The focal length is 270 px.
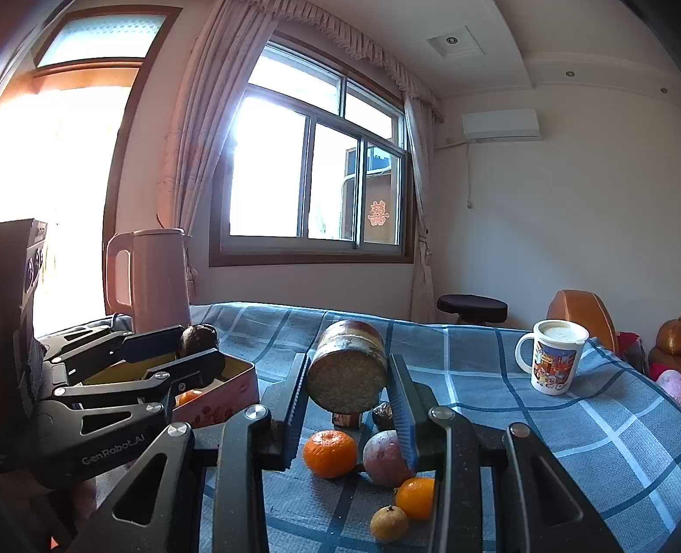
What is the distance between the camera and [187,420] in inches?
7.66

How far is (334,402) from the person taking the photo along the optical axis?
10.2 cm

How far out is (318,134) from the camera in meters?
1.691

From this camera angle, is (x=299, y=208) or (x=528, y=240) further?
(x=528, y=240)

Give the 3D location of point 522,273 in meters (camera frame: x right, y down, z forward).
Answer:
(1.617, -0.050, 1.983)

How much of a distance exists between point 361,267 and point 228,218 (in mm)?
1049

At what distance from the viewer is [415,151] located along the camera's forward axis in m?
2.189

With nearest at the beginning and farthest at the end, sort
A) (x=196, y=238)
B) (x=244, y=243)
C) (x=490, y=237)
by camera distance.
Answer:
(x=196, y=238), (x=244, y=243), (x=490, y=237)

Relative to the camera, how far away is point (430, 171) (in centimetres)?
251.1

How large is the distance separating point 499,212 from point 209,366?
102.14 inches

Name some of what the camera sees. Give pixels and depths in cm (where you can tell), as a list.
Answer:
- box (230, 384): 25.3 cm
- small yellow citrus (388, 523)
- purplish round fruit (384, 457): 16.5 cm
- printed white mug (553, 357): 27.8 cm

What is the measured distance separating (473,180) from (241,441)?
275.9 cm

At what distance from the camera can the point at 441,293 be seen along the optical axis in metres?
2.569

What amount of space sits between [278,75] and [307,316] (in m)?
1.751

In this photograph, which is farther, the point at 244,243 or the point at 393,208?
the point at 393,208

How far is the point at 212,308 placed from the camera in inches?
22.75

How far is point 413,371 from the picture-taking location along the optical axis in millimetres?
391

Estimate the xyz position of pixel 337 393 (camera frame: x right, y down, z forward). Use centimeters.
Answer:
(-0.1, 4.8, 10.2)
